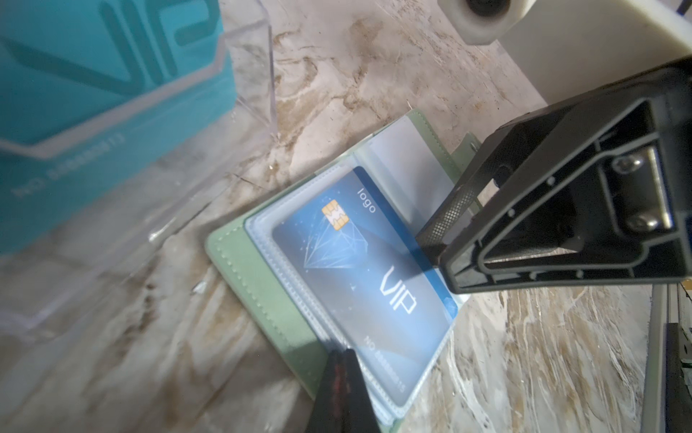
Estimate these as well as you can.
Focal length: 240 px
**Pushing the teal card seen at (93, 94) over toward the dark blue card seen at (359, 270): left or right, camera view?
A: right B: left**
A: right

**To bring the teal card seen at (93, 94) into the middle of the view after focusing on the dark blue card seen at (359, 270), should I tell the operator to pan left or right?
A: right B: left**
B: left

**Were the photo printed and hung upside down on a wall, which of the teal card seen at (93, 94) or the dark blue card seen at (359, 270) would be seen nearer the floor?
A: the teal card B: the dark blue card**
A: the teal card

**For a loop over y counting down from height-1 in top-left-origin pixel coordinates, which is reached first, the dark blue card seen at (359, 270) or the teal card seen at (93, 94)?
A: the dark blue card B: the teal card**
A: the dark blue card

